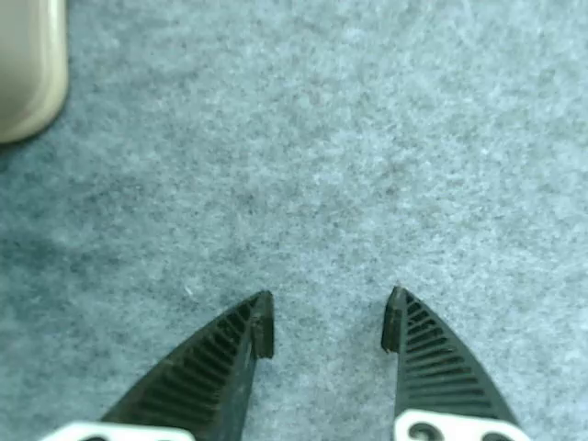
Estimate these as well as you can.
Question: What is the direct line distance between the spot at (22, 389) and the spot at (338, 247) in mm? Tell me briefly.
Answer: About 97 millimetres apart.

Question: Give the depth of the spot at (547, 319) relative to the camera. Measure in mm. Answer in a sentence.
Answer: I'd say 133 millimetres.

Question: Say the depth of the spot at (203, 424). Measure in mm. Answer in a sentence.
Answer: The spot at (203, 424) sits about 75 millimetres away.

